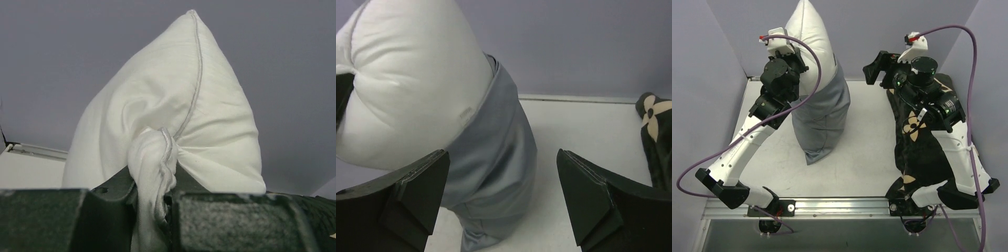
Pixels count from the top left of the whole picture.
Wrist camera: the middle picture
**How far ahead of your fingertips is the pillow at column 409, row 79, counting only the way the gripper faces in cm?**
13.6 cm

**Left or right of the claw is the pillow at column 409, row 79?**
Left

